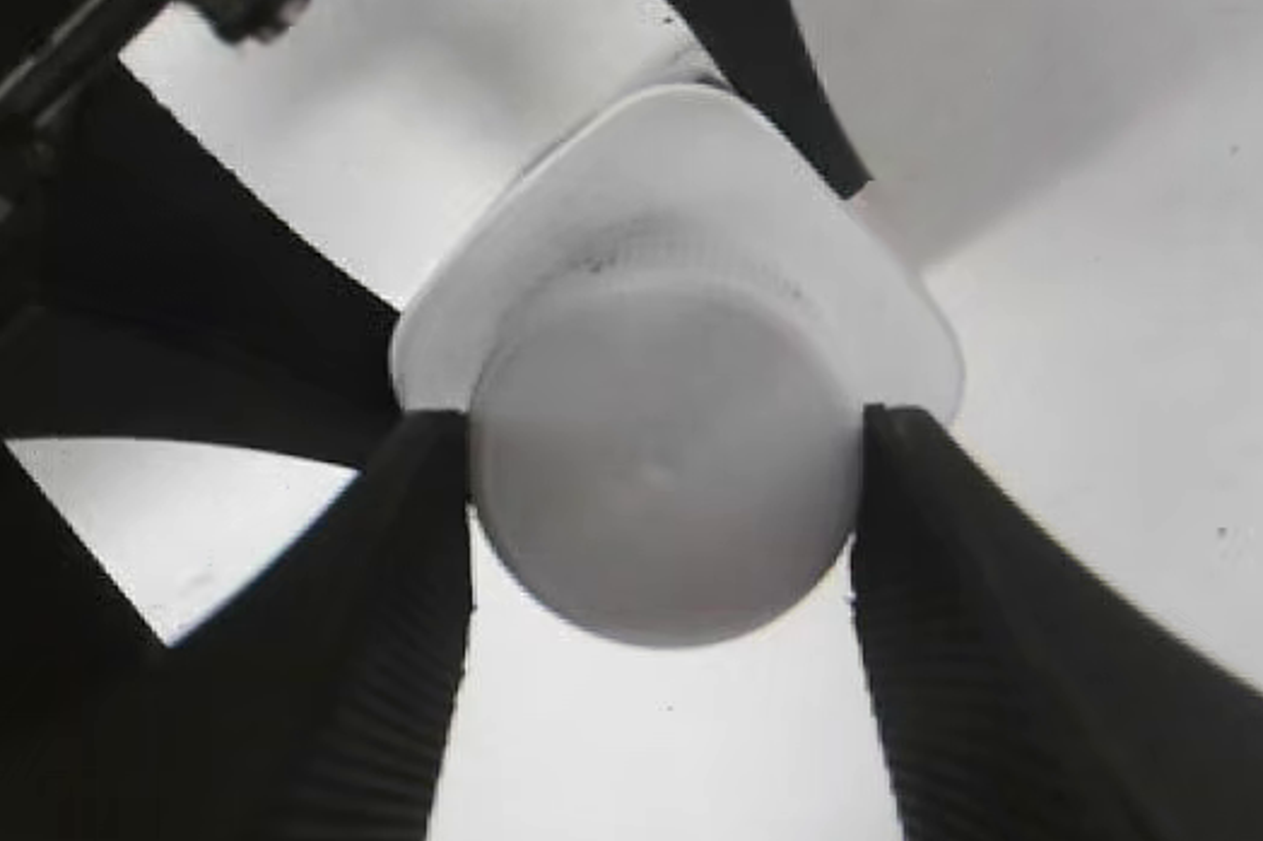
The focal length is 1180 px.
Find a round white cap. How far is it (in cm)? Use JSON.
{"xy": [656, 461], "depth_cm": 11.6}
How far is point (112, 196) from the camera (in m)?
0.13
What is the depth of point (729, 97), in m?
0.14
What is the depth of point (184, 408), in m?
0.13
